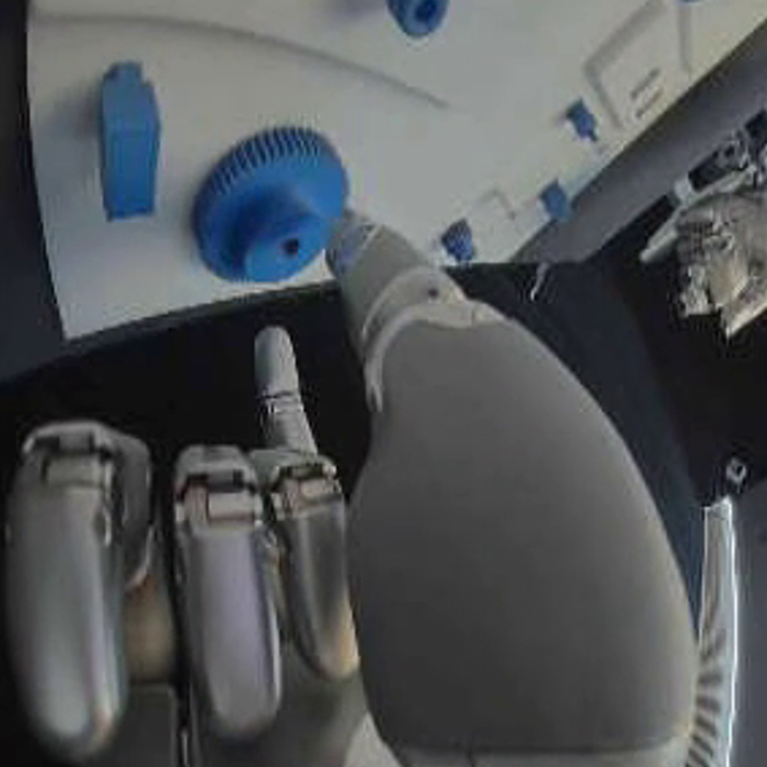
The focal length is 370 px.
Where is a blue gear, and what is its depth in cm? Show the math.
Pixel: (269, 204)
Endpoints: (208, 268), (329, 147)
Apparent size = √((329 - 208)² + (268 - 147)²) = 171 px
True size ≈ 5.9 cm
Depth = focal length · true size / apparent size = 370 · 5.9 / 171 = 12.8 cm
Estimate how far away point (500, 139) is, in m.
0.171
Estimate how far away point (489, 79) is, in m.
0.120
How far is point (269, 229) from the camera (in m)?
0.119
